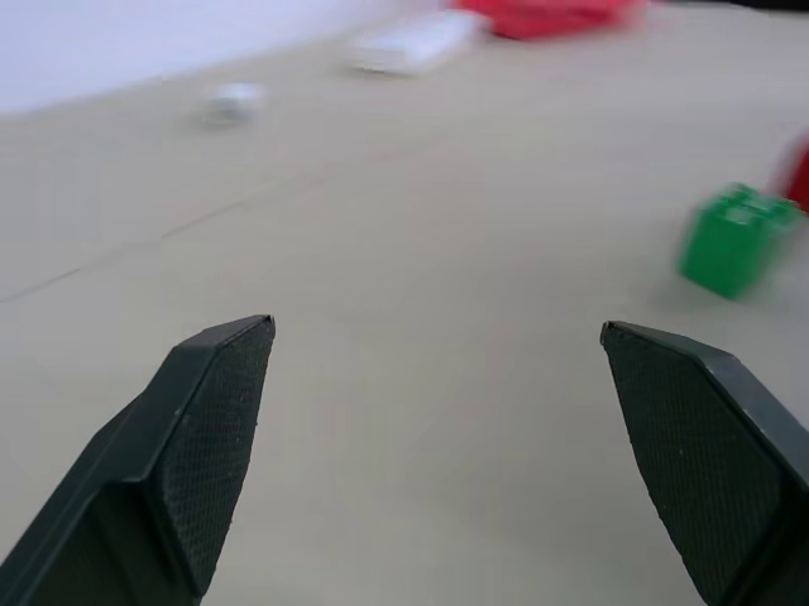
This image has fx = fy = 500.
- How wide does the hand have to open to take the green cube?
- 4.1 cm
